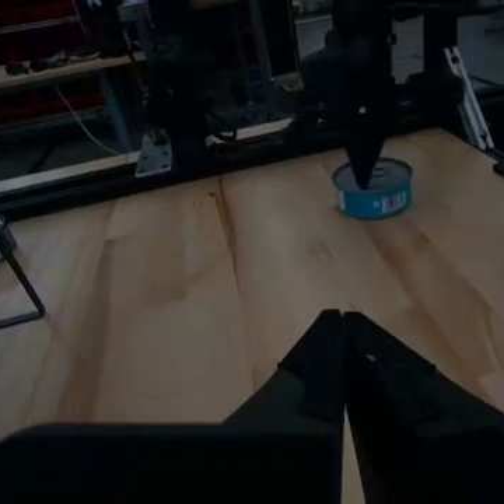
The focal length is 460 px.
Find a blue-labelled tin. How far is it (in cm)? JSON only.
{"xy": [373, 191], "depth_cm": 45.9}
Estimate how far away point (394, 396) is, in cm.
6.7
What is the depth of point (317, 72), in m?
0.392
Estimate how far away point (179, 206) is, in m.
0.558
